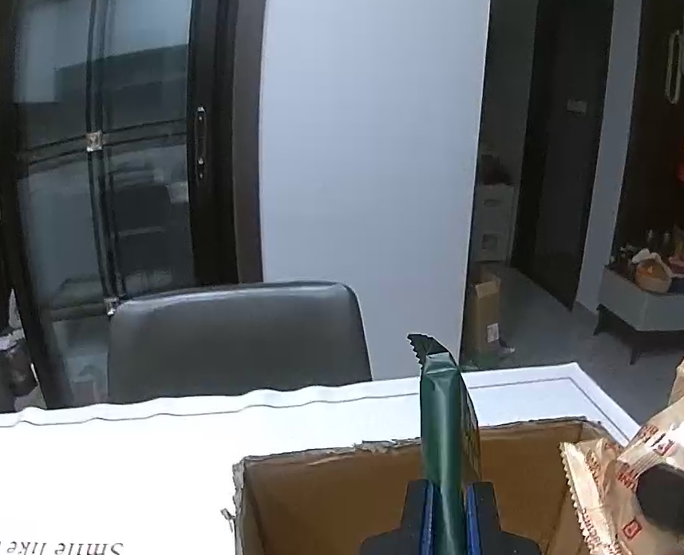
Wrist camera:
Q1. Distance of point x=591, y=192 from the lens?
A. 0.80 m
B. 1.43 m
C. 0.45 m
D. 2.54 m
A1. D

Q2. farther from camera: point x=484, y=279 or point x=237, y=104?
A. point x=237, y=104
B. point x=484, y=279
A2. B

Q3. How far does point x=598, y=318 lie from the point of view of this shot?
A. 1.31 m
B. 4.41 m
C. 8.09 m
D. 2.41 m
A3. D

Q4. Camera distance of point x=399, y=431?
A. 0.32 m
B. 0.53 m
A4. B

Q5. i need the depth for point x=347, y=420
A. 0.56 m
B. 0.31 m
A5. A

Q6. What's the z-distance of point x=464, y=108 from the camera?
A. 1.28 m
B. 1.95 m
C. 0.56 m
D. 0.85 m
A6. A

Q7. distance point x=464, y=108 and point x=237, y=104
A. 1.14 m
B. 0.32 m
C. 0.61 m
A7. C

